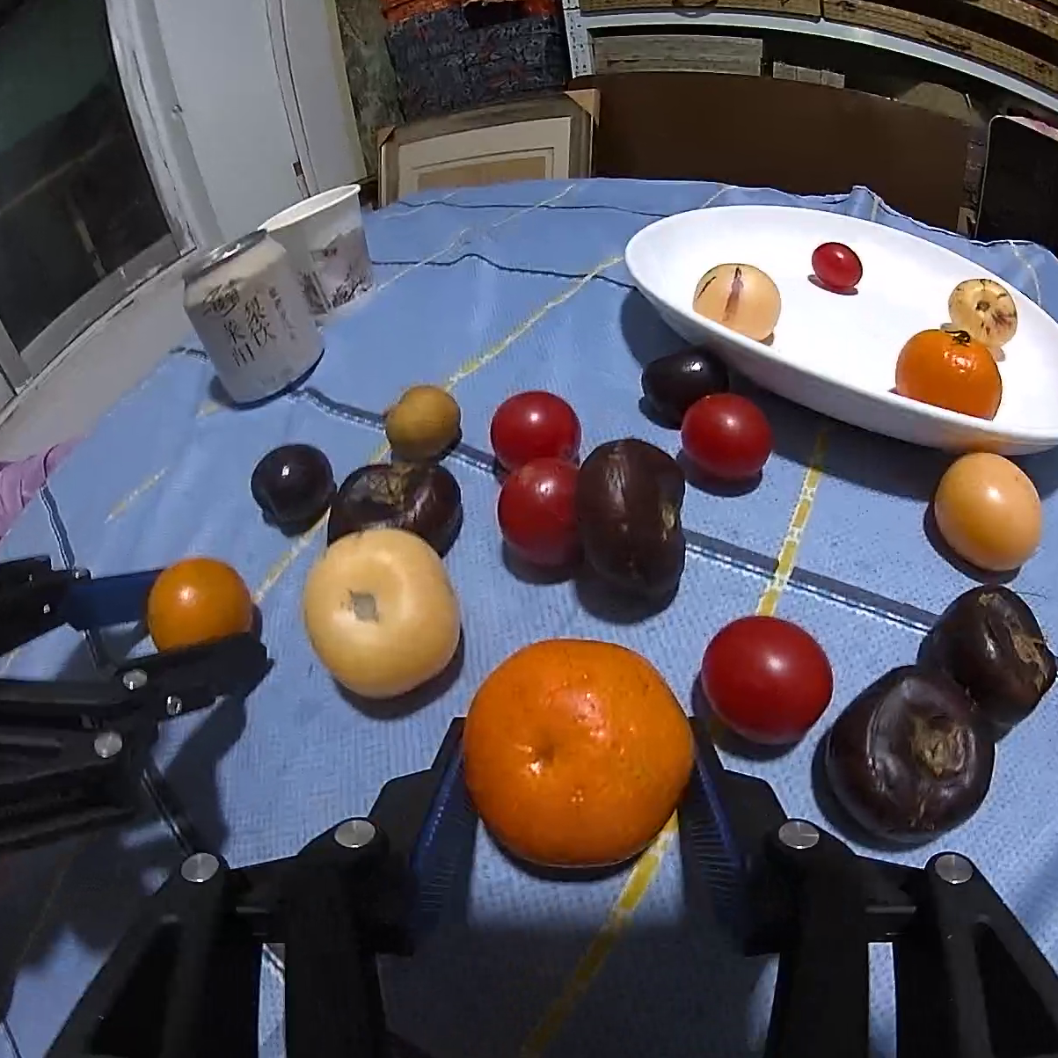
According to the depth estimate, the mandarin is 91 mm from the camera.
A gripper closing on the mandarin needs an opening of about 44 mm.
